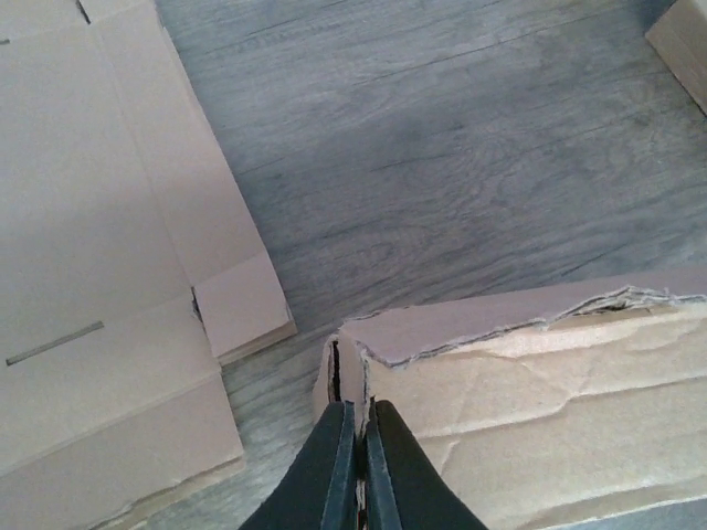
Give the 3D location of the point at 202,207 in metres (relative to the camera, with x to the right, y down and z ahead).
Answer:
(-0.113, -0.045, 0.314)

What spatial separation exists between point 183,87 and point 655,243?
0.416 m

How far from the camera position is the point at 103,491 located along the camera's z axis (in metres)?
0.228

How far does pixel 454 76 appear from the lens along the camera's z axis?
40.8 centimetres

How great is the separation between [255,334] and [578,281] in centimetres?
25.7

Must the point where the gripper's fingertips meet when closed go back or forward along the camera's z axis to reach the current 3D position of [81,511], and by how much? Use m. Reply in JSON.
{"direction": "forward", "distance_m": 0.125}

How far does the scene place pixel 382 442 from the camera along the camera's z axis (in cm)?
7.1

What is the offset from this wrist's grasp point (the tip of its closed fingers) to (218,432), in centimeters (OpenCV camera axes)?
(-8.2, 6.0, 15.5)

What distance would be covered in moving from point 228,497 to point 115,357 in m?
0.115

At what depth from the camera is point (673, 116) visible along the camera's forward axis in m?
0.425

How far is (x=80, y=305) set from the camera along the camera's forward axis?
28.8 cm

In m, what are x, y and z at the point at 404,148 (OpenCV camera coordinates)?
(0.040, -0.104, 0.373)

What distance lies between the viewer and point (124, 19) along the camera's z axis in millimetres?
360

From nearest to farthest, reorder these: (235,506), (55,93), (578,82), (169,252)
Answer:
(235,506) < (169,252) < (55,93) < (578,82)

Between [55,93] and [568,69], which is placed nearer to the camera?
[55,93]

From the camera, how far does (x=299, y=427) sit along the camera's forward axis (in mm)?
286

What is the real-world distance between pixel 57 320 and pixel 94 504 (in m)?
0.124

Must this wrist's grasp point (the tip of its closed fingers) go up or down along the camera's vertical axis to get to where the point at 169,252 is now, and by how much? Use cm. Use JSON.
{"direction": "up", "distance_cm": 4.6}

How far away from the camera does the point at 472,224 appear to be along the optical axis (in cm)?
35.5

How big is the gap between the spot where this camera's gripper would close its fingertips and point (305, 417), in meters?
0.207

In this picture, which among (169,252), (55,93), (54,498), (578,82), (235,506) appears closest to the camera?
(54,498)

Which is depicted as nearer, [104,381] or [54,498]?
[54,498]

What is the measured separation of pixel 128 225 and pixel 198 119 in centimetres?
9.7

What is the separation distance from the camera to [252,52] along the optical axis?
38.7 centimetres

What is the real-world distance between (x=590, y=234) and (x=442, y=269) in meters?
0.139

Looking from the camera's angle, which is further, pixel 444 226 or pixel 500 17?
pixel 500 17

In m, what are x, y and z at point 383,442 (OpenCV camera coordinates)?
(0.004, 0.029, 0.071)
